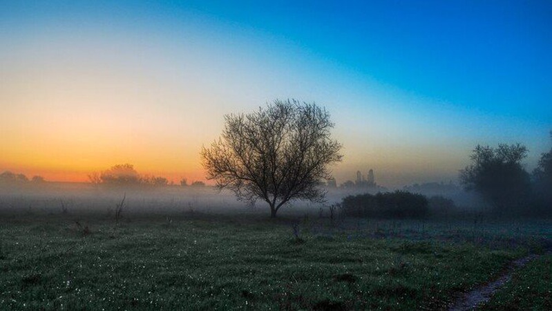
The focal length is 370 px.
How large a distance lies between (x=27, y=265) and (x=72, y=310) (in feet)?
27.8

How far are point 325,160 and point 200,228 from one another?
2323 centimetres

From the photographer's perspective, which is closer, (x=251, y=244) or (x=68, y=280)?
(x=68, y=280)

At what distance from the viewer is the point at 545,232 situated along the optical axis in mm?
39500

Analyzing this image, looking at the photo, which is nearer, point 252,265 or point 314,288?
point 314,288

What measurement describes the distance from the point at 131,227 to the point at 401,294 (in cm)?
2939

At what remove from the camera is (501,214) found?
69.9 meters

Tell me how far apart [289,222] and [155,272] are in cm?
3342

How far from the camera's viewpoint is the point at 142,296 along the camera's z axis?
12.7m

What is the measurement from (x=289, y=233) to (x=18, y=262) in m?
21.0

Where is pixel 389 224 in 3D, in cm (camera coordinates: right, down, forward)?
(1462, 896, 4794)

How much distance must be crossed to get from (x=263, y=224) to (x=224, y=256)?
75.9 ft

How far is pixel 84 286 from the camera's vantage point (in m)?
14.0

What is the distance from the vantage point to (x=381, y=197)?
66625mm

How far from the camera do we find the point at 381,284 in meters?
14.9

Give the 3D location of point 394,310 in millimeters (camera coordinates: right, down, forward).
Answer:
(3972, 5184, 12414)

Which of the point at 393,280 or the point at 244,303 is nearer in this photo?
the point at 244,303

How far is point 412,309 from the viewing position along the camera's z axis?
41.9ft

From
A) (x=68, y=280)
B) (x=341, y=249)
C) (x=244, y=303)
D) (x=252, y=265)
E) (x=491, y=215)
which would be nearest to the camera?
(x=244, y=303)

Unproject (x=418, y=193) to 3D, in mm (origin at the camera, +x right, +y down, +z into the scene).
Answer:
(26465, 7130, 69062)

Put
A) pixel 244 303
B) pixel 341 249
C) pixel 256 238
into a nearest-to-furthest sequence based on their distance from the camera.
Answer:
pixel 244 303
pixel 341 249
pixel 256 238

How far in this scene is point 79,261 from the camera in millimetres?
18250

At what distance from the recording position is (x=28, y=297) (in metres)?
12.3
